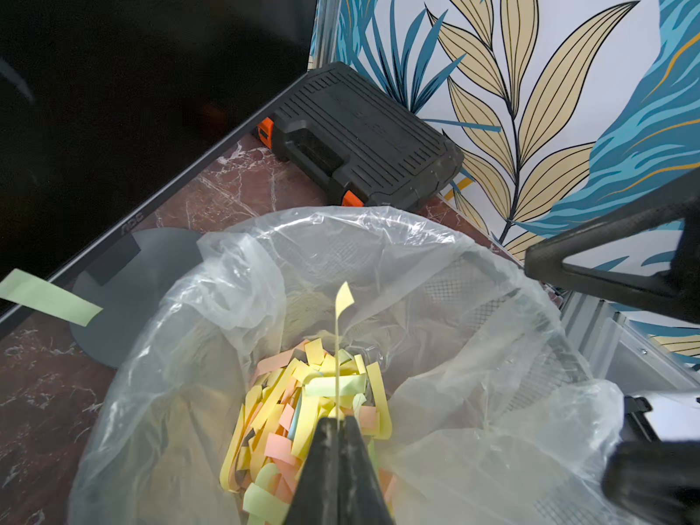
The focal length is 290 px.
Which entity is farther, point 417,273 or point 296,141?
point 296,141

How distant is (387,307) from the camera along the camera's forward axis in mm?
249

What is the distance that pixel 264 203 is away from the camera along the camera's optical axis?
1.698 ft

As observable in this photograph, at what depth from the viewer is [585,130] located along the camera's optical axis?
46.8cm

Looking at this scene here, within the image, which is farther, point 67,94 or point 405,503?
point 405,503

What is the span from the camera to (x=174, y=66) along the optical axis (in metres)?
0.207

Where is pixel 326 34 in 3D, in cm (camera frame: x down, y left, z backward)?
(-49.6, 5.6, -67.8)

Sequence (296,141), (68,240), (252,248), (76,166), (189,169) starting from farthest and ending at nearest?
(296,141) > (189,169) > (68,240) > (76,166) > (252,248)

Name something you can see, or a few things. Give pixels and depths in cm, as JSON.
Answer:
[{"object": "lined bin", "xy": [370, 218], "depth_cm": 18.4}]

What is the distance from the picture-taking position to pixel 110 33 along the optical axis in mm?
162

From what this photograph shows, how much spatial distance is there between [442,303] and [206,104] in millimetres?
254

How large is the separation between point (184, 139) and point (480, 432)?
0.323 meters

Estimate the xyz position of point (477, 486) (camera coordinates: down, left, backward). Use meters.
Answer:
(0.131, -0.079, -0.188)

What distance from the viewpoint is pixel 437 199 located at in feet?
2.031

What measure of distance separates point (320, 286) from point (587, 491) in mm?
179

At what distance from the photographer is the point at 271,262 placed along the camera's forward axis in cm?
17.3

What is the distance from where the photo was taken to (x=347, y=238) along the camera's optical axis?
19.0cm

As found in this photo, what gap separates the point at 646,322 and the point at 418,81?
58.8cm
